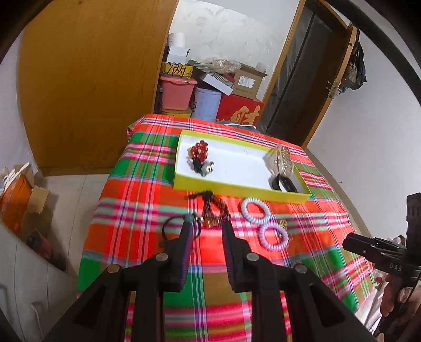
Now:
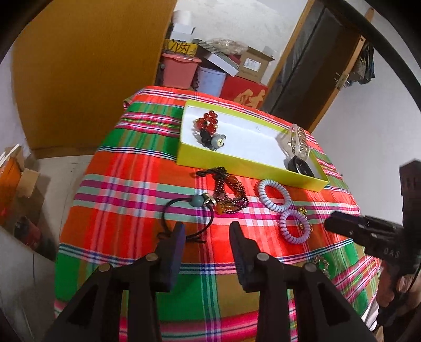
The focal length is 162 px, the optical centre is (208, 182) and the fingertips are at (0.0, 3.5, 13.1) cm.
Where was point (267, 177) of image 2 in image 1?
[250, 195]
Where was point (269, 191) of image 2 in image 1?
[251, 207]
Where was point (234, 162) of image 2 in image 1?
[220, 185]
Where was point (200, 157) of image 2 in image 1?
[192, 183]
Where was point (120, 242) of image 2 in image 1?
[132, 249]
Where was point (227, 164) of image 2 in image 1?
[215, 187]
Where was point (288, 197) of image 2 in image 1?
[268, 211]
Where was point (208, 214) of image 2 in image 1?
[197, 228]
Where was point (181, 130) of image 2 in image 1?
[176, 159]
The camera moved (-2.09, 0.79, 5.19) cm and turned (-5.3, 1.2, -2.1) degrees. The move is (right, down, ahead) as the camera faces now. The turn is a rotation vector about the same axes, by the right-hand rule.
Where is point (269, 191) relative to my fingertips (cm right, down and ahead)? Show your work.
In image 1: (251, 207)
Lens distortion: small
With the camera's turn undone = (251, 207) rotated by (5.3, -1.2, 2.1) degrees = (246, 193)
Parallax in x = 246 - 269 = -23 px
Pixels from centre = 246 - 208 = 38 px
Depth = (focal length * move right - pixels from centre * move ahead) / parallax = (162 * (-2.09) - 38 * 5.19) / (-23) = (-338.58 - 197.22) / (-23) = -535.8 / (-23) = 23.3 cm
Right of the camera ~ 9.2 cm
Down from the camera ~ 1.3 cm
Offset = (right, down, depth) - fingertips = (9.2, 1.3, 23.3) - (0.0, 3.5, 13.1) = (9.2, -2.2, 10.2) cm
Between the fingers? no
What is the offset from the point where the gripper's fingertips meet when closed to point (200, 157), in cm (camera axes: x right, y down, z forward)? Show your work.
In image 1: (192, 183)
Lens distortion: too large to triangulate
Depth ~ 19.5 cm
Right of the camera = (x - centre x) * depth / focal length = (200 - 208) * 19.5 / 162 = -1.0 cm
Down from the camera = (y - centre y) * depth / focal length = (157 - 182) * 19.5 / 162 = -3.0 cm
Offset = (right, down, depth) - fingertips = (-1.0, -3.0, 19.5) - (0.0, 3.5, 13.1) = (-1.0, -6.5, 6.4) cm
Between the fingers? no
